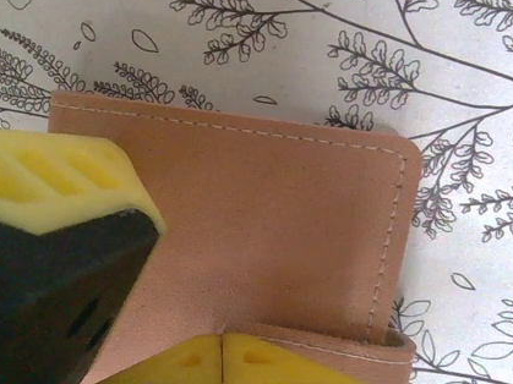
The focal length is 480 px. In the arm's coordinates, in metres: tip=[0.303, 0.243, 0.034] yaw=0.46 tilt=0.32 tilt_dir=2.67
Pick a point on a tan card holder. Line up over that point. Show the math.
Tan card holder: at (287, 214)
Going straight down, the gripper lands at: (229, 335)
Error right in the picture: about 0.012 m
Error up in the picture: about 0.026 m
Picture right, in the arm's axes = (cos(yaw), sin(yaw)) = (cos(0.46), sin(0.46)) = (0.896, 0.444)
Picture up, in the arm's axes = (-sin(yaw), cos(yaw)) = (-0.444, 0.896)
Move = error right * picture right + error up * picture up = 0.012 * (0.896, 0.444) + 0.026 * (-0.444, 0.896) = (-0.001, 0.029) m
Target = tip + move = (0.303, 0.243) + (-0.001, 0.029) = (0.302, 0.272) m
Distance to move = sqrt((-0.001)^2 + 0.029^2) = 0.029 m
Lined up already (within 0.02 m)? 0.029 >= 0.02, so no
